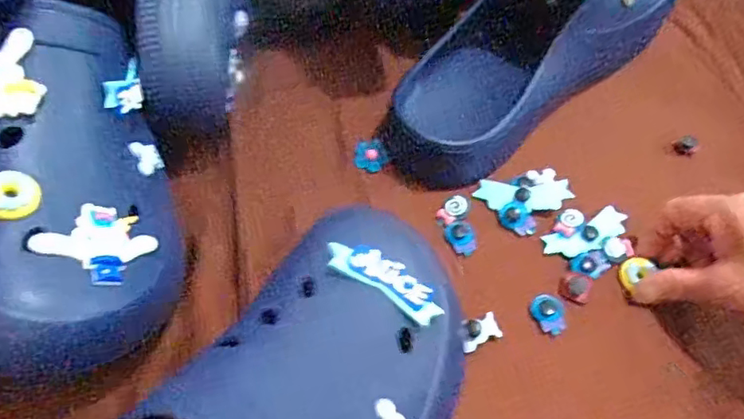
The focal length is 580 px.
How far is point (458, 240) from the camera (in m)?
0.383
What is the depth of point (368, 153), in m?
0.422
